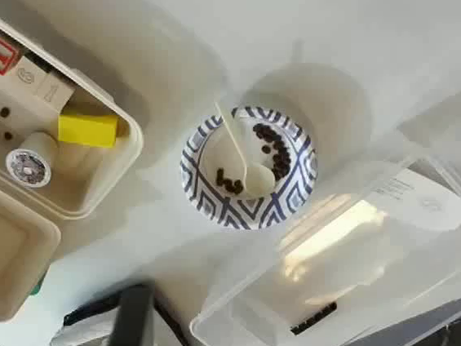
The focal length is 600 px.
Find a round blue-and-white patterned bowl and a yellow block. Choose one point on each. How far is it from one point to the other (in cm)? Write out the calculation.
Round blue-and-white patterned bowl: at (243, 214), depth ≈ 70.4 cm
Yellow block: at (90, 130), depth ≈ 64.0 cm
Difference in the image plane ≈ 18.8 cm
Depth difference = 70.4 - 64.0 = 6.4 cm
Distance = √(difference in the image plane² + depth difference²) = √(18.8² + 6.4²) = 19.9 cm
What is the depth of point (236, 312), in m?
0.82
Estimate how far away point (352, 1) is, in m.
0.58
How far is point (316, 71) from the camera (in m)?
0.62
